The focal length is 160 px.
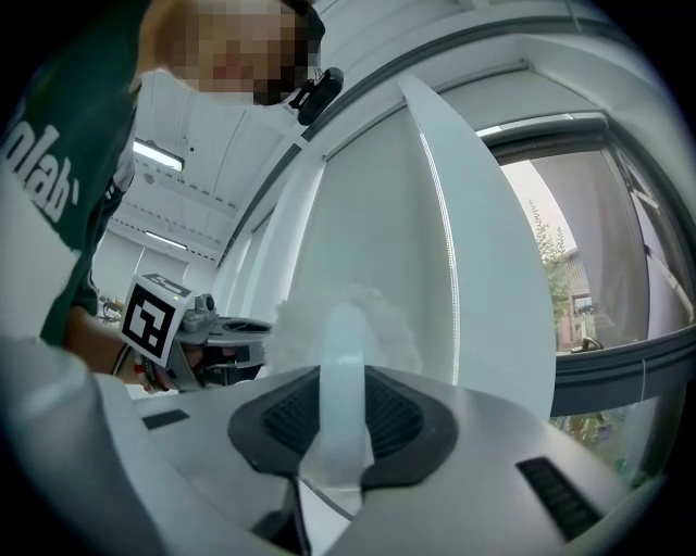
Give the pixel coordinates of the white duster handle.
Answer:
(339, 376)

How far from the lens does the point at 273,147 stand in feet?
4.118

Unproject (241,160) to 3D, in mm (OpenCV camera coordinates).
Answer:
(-1144, -1280, 1354)

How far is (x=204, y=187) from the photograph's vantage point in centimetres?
161.9

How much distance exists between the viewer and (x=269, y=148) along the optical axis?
1.259 m

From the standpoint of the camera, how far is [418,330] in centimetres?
32.1

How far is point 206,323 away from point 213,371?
0.054 m

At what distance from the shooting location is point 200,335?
0.408 ft

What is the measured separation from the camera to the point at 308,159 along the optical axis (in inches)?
37.92

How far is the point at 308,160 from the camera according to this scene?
3.155 feet

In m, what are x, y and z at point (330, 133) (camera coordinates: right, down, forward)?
(-0.130, -1.022, 0.922)

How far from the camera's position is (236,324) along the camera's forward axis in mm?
178
